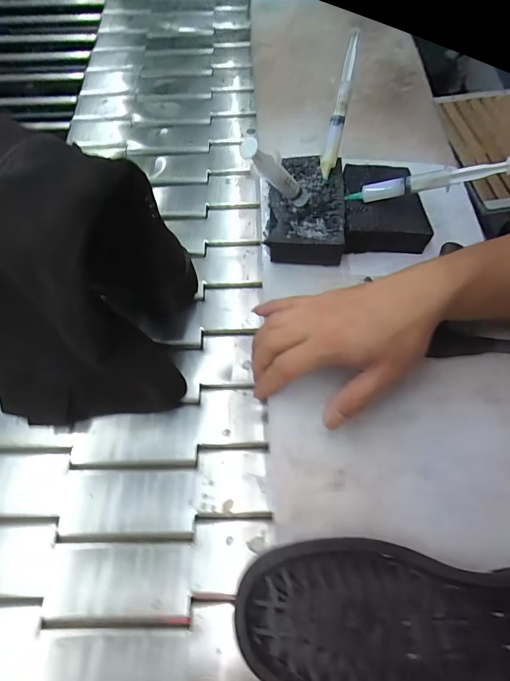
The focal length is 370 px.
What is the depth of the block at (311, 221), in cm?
39.9
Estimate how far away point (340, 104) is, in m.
0.381
